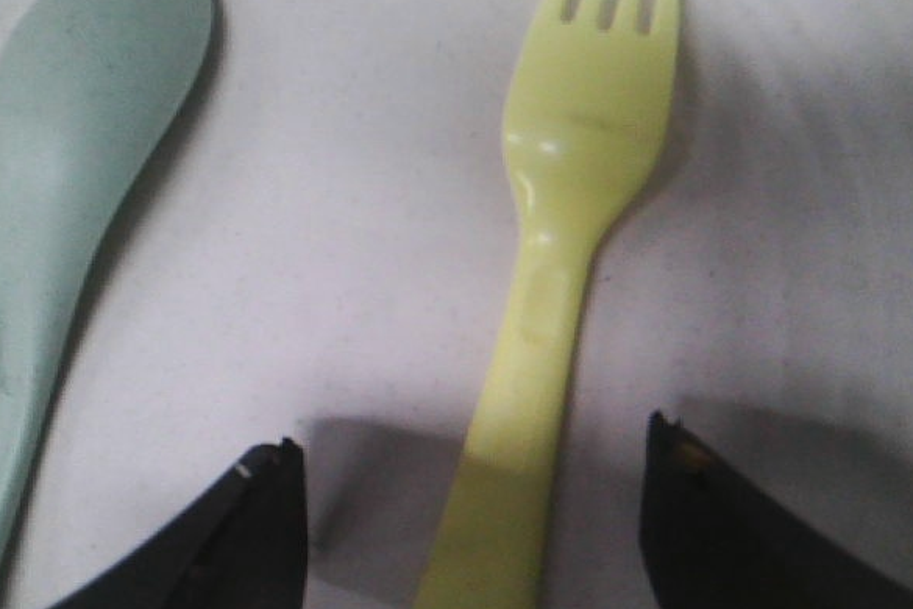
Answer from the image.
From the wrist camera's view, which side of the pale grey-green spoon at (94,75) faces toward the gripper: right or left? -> right
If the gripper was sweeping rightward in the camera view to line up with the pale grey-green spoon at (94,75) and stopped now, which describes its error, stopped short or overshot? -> overshot
